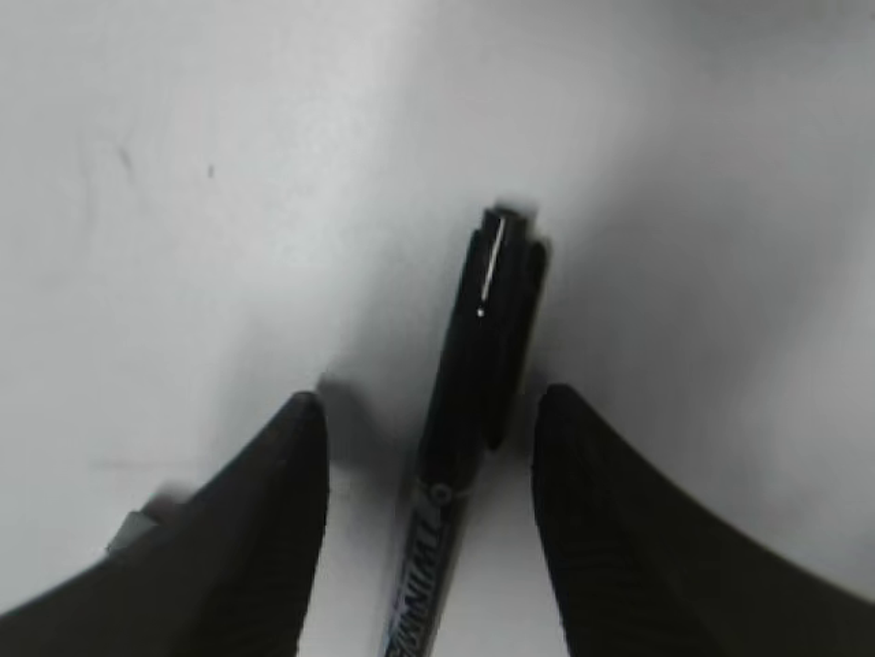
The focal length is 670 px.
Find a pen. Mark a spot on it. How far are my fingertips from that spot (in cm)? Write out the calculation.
Where the fingertips would meet: pixel (435, 445), depth ≈ 12.1 cm
Pen: pixel (481, 356), depth ≈ 11.0 cm
Forward = object depth − fingertip depth = 11.0 − 12.1 = -1.1 cm
Right of the fingertips ≈ 0.8 cm
Down from the fingertips ≈ -1.7 cm
Straight-line distance = √(forward² + right² + down²) = √((-1.1)² + 0.8² + (-1.7)²) = 2.2 cm
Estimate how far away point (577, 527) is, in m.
0.096
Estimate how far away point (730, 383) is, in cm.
11.5
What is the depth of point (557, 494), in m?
0.106
